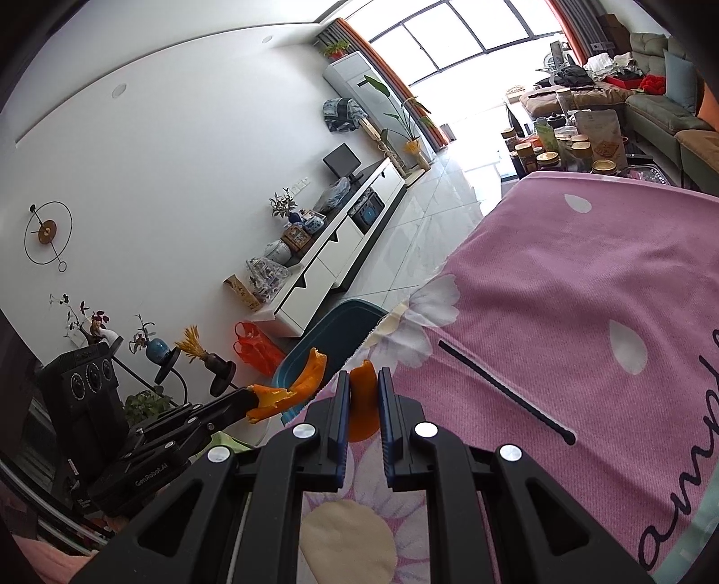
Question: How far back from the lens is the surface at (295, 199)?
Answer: Its depth is about 2.06 meters.

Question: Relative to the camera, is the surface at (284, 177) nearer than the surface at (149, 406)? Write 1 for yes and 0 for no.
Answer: 0

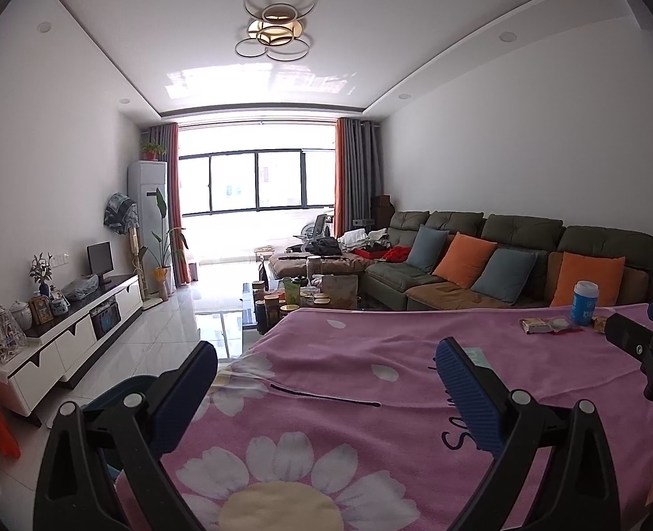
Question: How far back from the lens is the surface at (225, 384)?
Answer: Its depth is about 0.26 meters.

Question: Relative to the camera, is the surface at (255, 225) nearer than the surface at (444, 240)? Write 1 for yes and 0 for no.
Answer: 0

